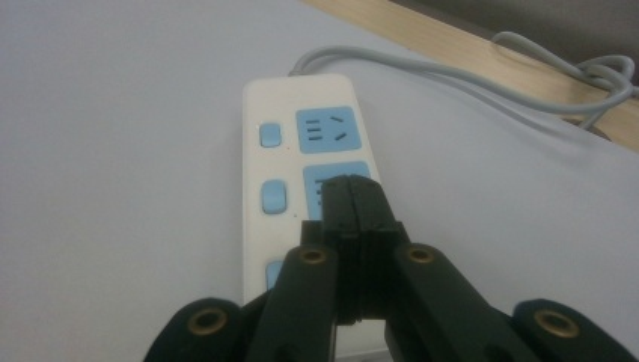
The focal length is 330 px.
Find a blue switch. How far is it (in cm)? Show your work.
Location: (273, 187)
Edge pixels: (261, 196), (285, 196)
Span in the image = 285 - 261 = 24 px
True span: about 1.2 cm
Depth = focal length * true span / span in the image = 330 * 1.2 / 24 = 16.5 cm
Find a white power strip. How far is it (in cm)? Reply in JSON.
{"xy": [306, 147], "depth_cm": 18.1}
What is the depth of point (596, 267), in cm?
17.7
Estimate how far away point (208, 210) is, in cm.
19.2
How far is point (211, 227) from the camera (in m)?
0.19
